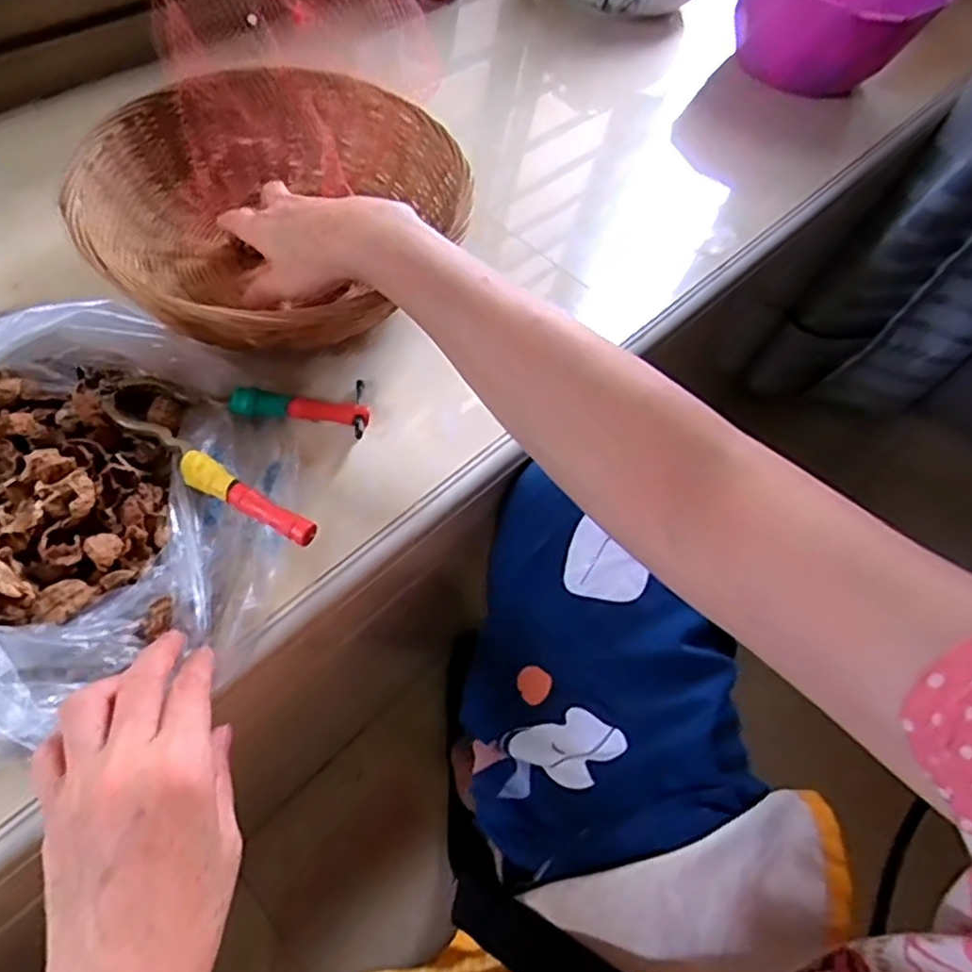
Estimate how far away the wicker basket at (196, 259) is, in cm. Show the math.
Endpoints: (62, 220), (473, 202)
Actual size ≈ 29.5 cm
Size in pixels = √((473 - 62)² + (220 - 202)²) = 411 px
Focal length ≈ 690 px
Depth = focal length · actual size / size in pixels = 690 · 29.5 / 411 = 49.5 cm
